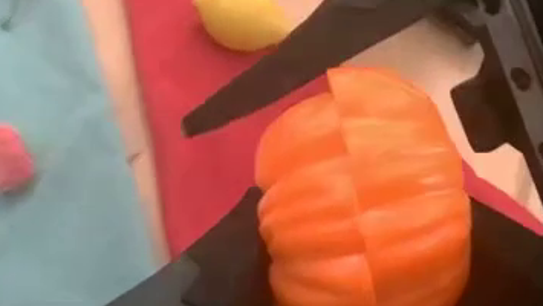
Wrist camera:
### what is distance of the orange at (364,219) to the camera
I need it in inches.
3.3

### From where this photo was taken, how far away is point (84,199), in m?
0.247

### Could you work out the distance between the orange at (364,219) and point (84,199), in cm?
19.6

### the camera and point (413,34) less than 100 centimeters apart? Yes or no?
Yes

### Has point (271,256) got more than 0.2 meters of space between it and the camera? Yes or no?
No

